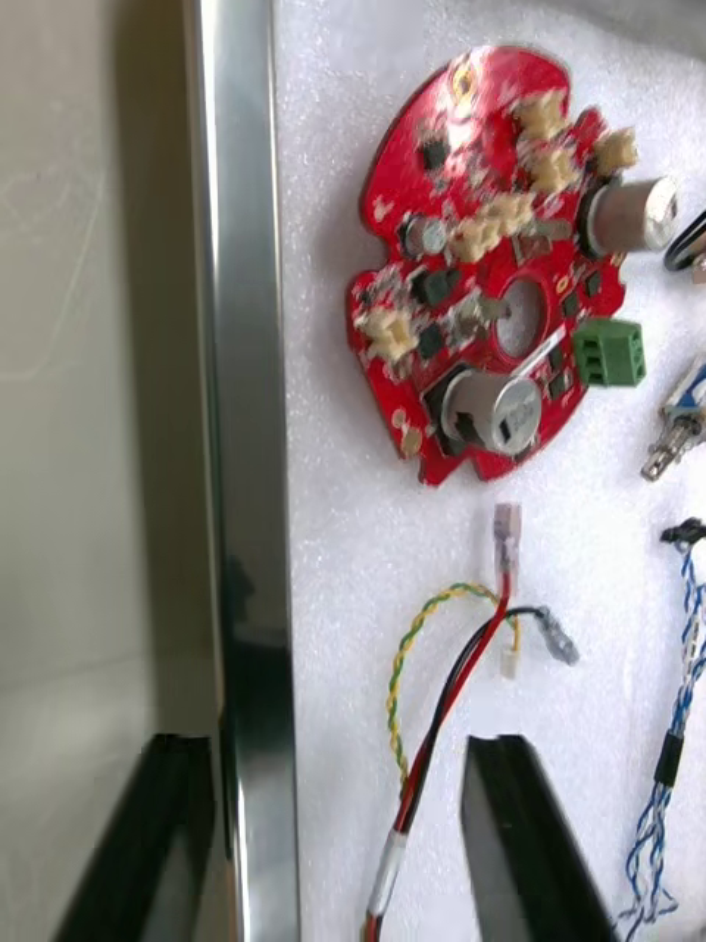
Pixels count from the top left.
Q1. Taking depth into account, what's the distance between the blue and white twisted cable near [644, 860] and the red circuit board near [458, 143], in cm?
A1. 28.6

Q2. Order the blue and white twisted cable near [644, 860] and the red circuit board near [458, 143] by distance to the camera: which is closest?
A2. red circuit board

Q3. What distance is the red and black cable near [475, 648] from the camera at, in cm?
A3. 15.0

